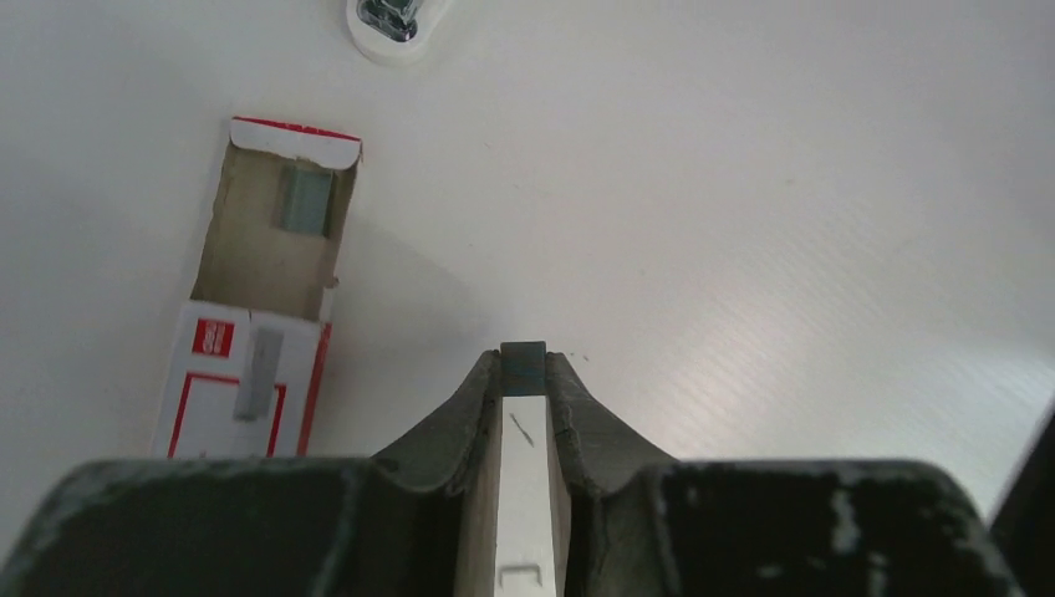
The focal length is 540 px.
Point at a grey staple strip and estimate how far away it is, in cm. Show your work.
Location: (524, 355)
Edge pixels: (523, 342), (523, 396)
Apparent size = 396 - 342 = 54 px
True size ≈ 1.5 cm
Distance from the camera = focal length * true size / apparent size = 540 * 1.5 / 54 = 15.0 cm
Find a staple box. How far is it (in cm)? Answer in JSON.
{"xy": [256, 373], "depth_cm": 14.9}
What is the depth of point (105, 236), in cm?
15.9
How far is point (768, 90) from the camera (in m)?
0.195
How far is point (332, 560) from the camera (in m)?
0.031
